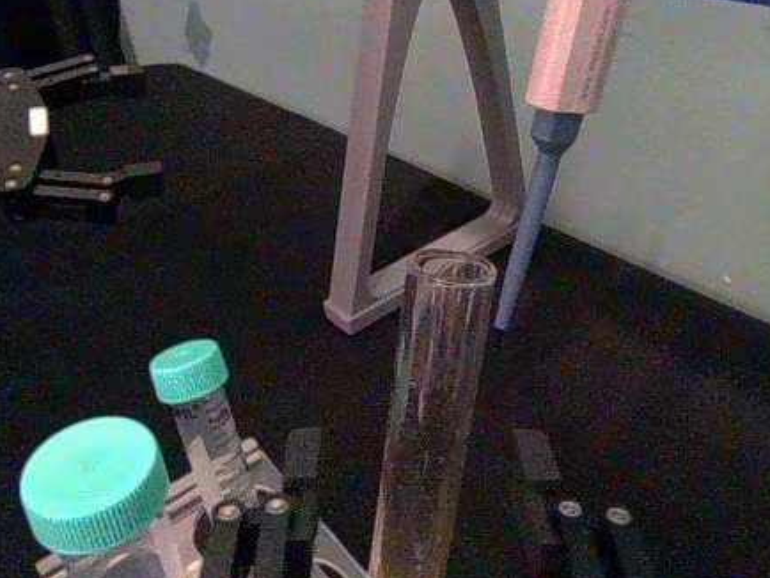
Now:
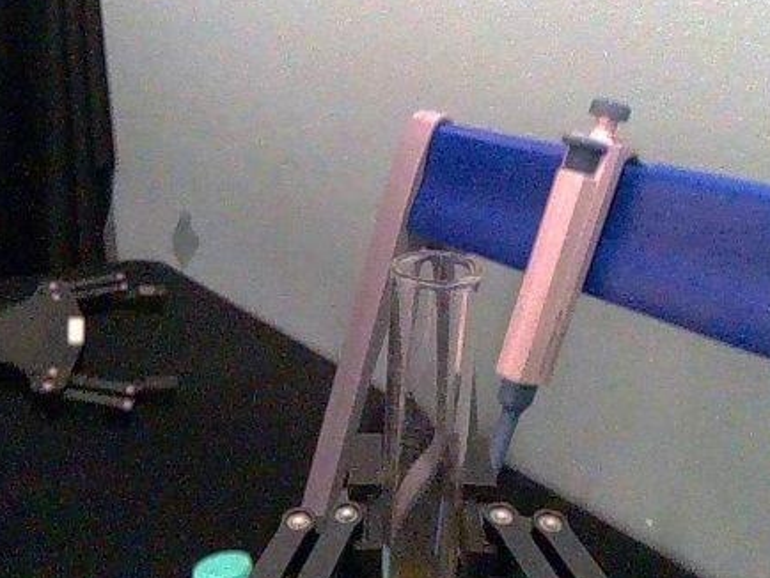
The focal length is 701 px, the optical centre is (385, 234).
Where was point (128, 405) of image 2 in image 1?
[106, 196]
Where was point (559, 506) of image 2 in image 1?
[621, 269]
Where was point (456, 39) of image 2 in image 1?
out of view
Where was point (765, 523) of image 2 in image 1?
out of view
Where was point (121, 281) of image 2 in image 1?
[90, 62]
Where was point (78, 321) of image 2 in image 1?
[41, 111]
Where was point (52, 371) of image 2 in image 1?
[15, 167]
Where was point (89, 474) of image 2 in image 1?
[109, 279]
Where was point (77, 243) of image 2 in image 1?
[91, 55]
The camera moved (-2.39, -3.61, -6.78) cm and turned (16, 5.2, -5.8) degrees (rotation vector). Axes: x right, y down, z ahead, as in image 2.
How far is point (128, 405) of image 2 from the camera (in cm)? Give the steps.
Same point in image 1: (106, 196)
Lens distortion: small
With the camera's turn undone = (106, 196) rotated by (-16, -5.2, 5.8) degrees = (18, 363)
Parallax in x = 18 - 128 = -110 px
Pixels from centre = 18 - 385 = -367 px
Depth = (focal length * move right - pixels from centre * move ahead) / parallax = (701 * (-2.39) - (-367) * (-6.78)) / (-110) = (-1675.39 - 2488.26) / (-110) = -4163.65 / (-110) = 37.9 cm
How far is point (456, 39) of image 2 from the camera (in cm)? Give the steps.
Same point in image 1: out of view, so can't triangulate
Depth by eye ~ 52.9 cm
